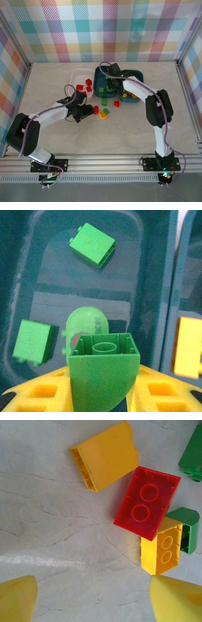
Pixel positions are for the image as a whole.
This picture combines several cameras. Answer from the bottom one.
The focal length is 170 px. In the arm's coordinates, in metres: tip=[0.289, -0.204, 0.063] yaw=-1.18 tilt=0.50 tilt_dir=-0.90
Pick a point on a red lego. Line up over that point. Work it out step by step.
Red lego: at (147, 502)
Going straight down, the gripper lands at: (66, 550)
Error right in the image ≈ 0.056 m
Error up in the image ≈ 0.038 m
Image right, in the arm's axes = (cos(yaw), sin(yaw)) = (cos(-1.18), sin(-1.18)) = (0.381, -0.925)
Image up, in the arm's axes = (-sin(yaw), cos(yaw)) = (0.925, 0.381)
Move = error right × image right + error up × image up = 0.056 × (0.381, -0.925) + 0.038 × (0.925, 0.381) = (0.056, -0.037) m
Goal = tip + move = (0.289, -0.204) + (0.056, -0.037) = (0.345, -0.241) m
Length of the move = √(0.056² + (-0.037)²) = 0.067 m
Already lined up (within 0.02 m)? 0.067 ≥ 0.02, so no
